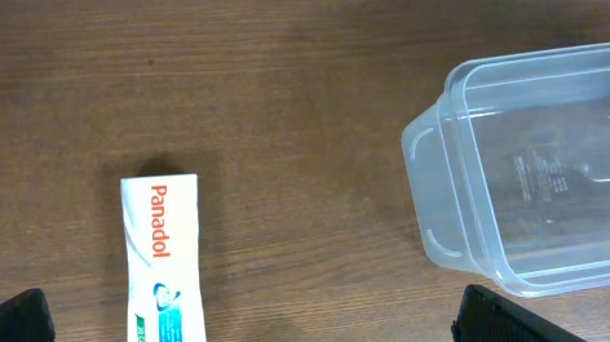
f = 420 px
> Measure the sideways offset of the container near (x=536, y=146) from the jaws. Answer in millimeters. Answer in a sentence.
The lateral offset of the container near (x=536, y=146) from the gripper fingertips is 226 millimeters right.
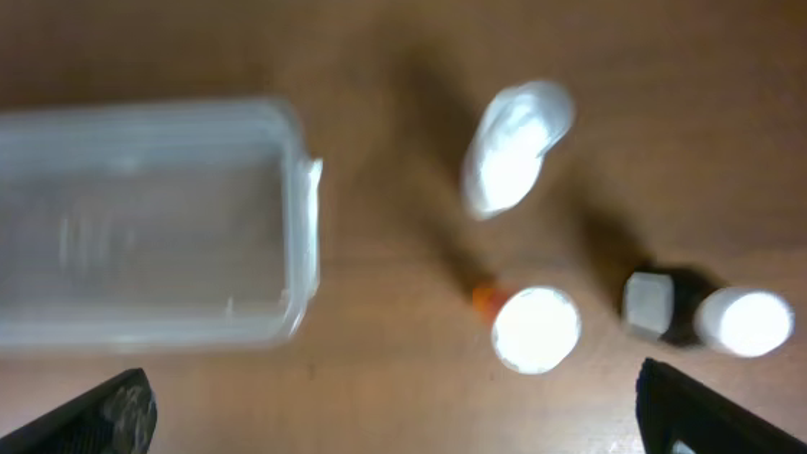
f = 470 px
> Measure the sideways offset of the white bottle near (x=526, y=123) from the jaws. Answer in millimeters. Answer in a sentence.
The lateral offset of the white bottle near (x=526, y=123) from the gripper fingertips is 68 millimeters right.
